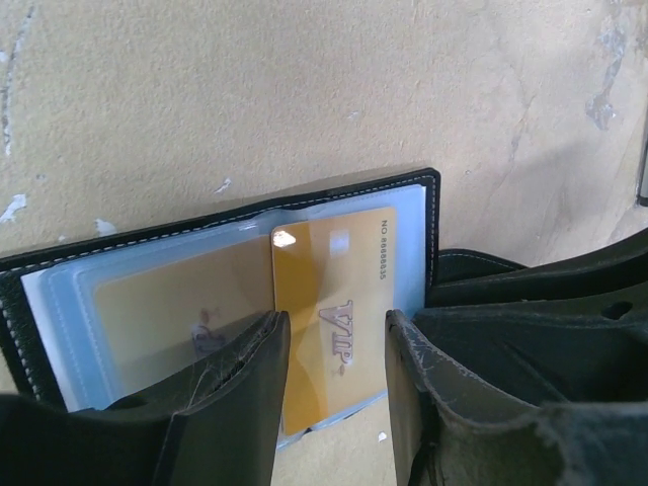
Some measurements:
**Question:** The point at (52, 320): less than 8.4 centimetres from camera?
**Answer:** no

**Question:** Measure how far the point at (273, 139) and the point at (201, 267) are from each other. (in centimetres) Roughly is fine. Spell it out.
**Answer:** five centimetres

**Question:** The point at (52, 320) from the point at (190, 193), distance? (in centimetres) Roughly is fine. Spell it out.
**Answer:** five centimetres

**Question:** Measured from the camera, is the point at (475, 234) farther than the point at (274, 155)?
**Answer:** yes

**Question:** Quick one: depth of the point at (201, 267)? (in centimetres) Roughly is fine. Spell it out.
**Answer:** fourteen centimetres

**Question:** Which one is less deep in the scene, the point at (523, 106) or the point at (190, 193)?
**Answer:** the point at (190, 193)

